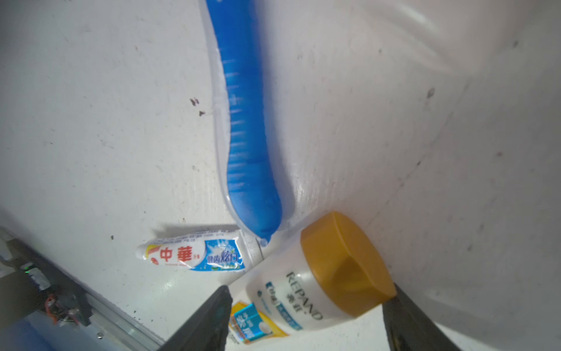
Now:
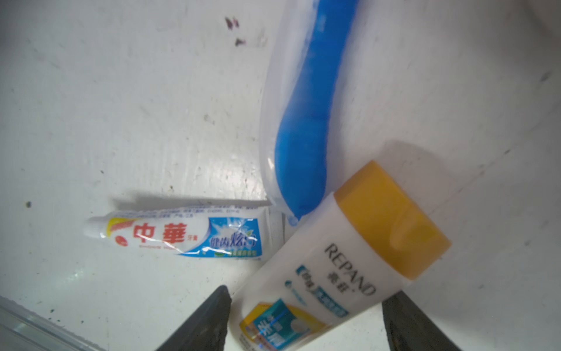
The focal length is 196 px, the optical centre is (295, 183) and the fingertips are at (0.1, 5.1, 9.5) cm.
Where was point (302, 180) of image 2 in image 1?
[255, 207]
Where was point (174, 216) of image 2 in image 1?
[184, 241]
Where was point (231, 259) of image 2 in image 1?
[224, 272]
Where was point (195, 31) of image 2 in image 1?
[175, 111]
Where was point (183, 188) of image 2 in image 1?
[190, 219]
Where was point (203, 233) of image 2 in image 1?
[202, 253]
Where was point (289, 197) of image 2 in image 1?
[251, 224]
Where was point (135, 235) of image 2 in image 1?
[161, 256]
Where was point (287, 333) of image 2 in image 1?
[256, 331]
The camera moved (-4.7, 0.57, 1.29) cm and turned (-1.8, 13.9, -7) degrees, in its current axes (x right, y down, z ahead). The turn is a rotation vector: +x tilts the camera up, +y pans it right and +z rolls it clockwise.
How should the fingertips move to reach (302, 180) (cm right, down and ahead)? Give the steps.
Match in image 1: (255, 207)
Lens distortion: small
Without the rotation = (255, 207) rotated by (1.8, -13.9, 7) degrees = (200, 194)
Parallax in x = 200 - 302 = -102 px
Pixels from centre = 200 - 295 = -95 px
Depth = (focal length * move right - pixels from centre * move ahead) / parallax = (196 * (-4.7) - (-95) * 1.29) / (-102) = (-921.2 - (-122.55)) / (-102) = -798.65 / (-102) = 7.8 cm
Right of the camera = (x - centre x) * depth / focal length = (302 - 295) * 7.8 / 196 = 0.3 cm
Down from the camera = (y - centre y) * depth / focal length = (180 - 183) * 7.8 / 196 = -0.1 cm
Offset = (right, down, depth) - fingertips = (0.3, -0.1, 7.8) - (0.1, 5.1, 9.5) = (0.2, -5.2, -1.7) cm
Between the fingers? no
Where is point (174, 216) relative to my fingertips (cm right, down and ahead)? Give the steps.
Match in image 1: (184, 241)
Lens distortion: small
Without the rotation = (184, 241) rotated by (1.8, -13.9, 7) degrees = (103, 225)
Parallax in x = 103 - 174 = -71 px
Pixels from centre = 103 - 295 = -192 px
Depth = (focal length * move right - pixels from centre * move ahead) / parallax = (196 * (-4.7) - (-192) * 1.29) / (-71) = (-921.2 - (-247.68)) / (-71) = -673.52 / (-71) = 9.5 cm
Right of the camera = (x - centre x) * depth / focal length = (174 - 295) * 9.5 / 196 = -5.9 cm
Down from the camera = (y - centre y) * depth / focal length = (216 - 183) * 9.5 / 196 = 1.6 cm
Offset = (right, down, depth) - fingertips = (-5.9, 1.6, 9.5) - (0.1, 5.1, 9.5) = (-6.0, -3.5, 0.0) cm
Between the fingers? no
